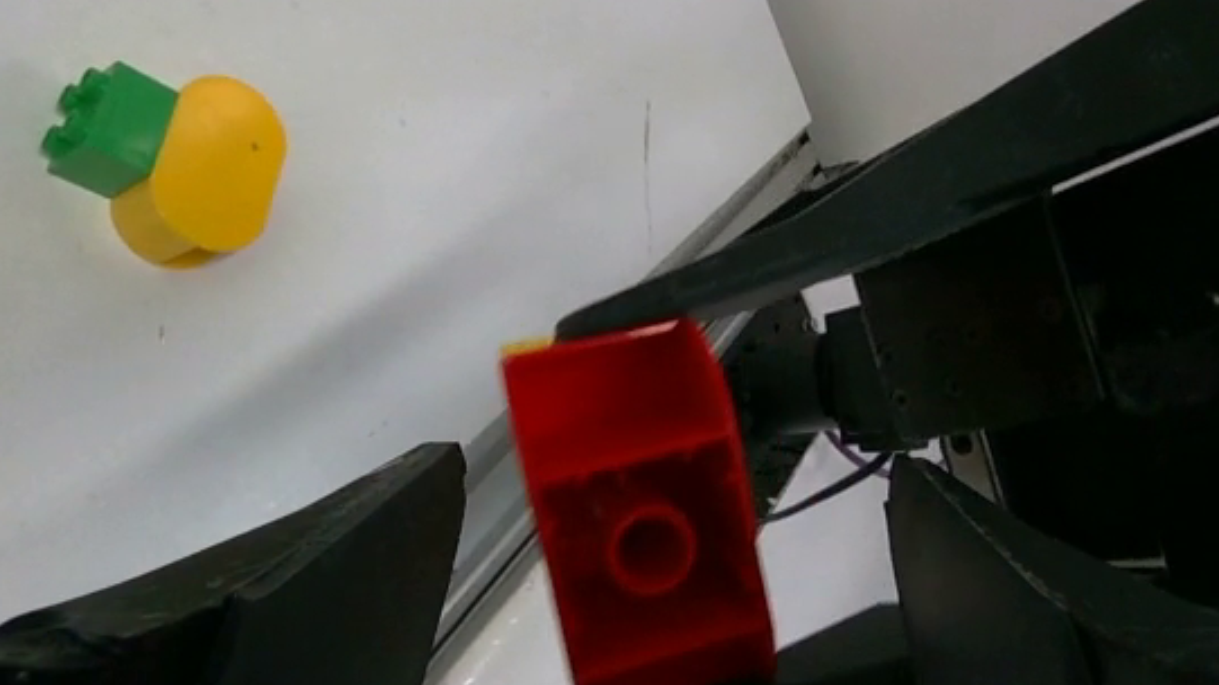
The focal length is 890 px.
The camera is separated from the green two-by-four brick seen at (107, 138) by 27 centimetres.
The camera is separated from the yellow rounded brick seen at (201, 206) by 29 centimetres.
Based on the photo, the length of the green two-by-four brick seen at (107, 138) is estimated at 4 centimetres.
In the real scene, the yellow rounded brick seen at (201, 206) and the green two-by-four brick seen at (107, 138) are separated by 3 centimetres, point to point.
